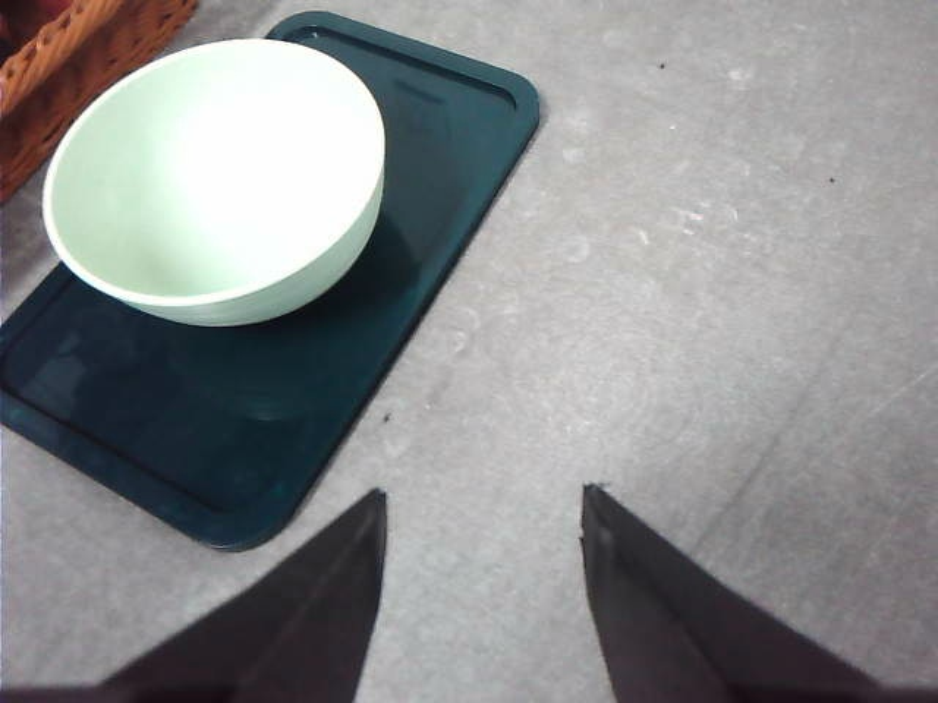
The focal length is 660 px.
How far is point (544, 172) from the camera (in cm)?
33.0
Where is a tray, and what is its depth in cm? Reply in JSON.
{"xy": [213, 428], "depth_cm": 27.5}
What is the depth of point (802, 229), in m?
0.309
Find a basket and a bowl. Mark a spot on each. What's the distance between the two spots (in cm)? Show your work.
Basket: at (98, 40), depth ≈ 33.1 cm
Bowl: at (213, 191), depth ≈ 30.9 cm
Gap in the image plane ≈ 10.4 cm
Depth gap = 33.1 − 30.9 = 2.2 cm
Distance = √(gap in the image plane² + depth gap²) = √(10.4² + 2.2²) = 10.6 cm
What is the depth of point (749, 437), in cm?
26.6
